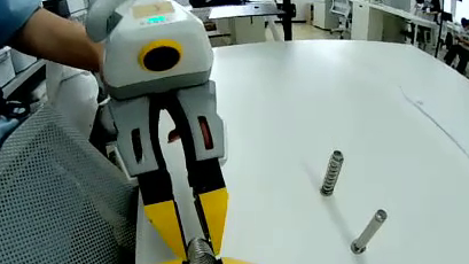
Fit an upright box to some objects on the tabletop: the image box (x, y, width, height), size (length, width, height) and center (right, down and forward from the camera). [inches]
- metal bolt: [351, 209, 37, 46]; [0.5, 0.4, 2.3]; [5.1, 3.6, 7.4] in

